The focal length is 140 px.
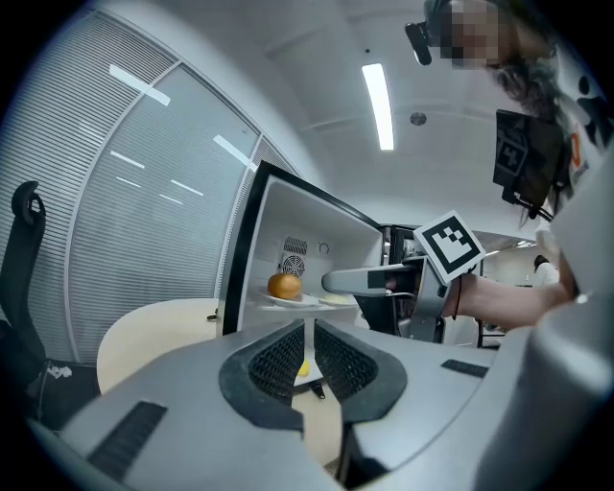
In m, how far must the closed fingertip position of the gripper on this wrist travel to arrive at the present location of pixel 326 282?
0.065

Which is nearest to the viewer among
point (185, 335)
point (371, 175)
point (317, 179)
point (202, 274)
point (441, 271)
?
point (441, 271)

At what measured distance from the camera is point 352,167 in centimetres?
296.8

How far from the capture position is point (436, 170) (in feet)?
6.961

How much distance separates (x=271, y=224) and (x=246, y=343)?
39.6 centimetres

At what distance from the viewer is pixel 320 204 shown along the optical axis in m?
0.301

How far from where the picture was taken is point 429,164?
218.4 centimetres

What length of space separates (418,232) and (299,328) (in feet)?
0.499

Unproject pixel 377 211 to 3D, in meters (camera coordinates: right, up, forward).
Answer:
(1.324, 0.670, 2.590)

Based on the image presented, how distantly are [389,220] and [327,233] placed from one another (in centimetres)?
247.3

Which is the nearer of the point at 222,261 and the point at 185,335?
the point at 185,335

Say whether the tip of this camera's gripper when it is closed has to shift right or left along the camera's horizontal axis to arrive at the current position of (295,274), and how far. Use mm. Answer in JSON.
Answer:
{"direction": "left", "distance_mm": 52}

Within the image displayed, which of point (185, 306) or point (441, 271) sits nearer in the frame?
point (441, 271)

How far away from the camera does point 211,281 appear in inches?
42.10

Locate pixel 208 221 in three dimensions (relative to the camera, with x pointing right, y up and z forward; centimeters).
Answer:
(-80.2, 20.3, 102.2)

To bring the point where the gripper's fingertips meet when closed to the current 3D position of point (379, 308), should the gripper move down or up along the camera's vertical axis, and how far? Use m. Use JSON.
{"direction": "down", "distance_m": 0.032}

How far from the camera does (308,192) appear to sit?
274mm

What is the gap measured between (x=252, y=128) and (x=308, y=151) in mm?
1159

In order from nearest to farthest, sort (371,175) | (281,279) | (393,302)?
(393,302), (281,279), (371,175)

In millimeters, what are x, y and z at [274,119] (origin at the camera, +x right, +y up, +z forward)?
(-429, 1622, 1474)

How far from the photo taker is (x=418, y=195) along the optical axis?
7.421ft

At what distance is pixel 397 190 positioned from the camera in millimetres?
2463

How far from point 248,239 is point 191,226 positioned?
1067mm

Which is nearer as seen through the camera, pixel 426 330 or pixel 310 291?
pixel 426 330

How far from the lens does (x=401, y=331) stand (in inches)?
5.60

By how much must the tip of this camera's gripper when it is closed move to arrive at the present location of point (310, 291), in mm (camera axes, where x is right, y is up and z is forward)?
(-1, -108, 397)

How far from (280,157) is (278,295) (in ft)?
6.079
